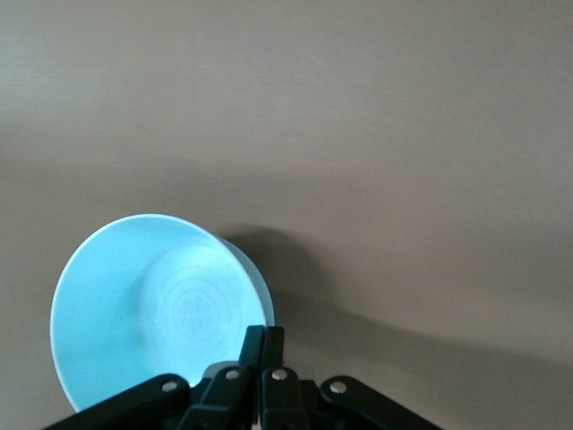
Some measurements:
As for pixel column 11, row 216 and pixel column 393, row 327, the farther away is pixel column 11, row 216.
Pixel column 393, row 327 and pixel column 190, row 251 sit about 12.1cm from each other.
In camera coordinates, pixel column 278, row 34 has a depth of 19.4cm.
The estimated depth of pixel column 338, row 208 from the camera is 19.5cm.
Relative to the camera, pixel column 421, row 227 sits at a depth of 17.9cm.
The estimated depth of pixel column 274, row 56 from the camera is 19.6cm.
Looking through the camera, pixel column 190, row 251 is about 20.8cm away.
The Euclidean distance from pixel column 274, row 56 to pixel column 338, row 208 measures 9.0cm.
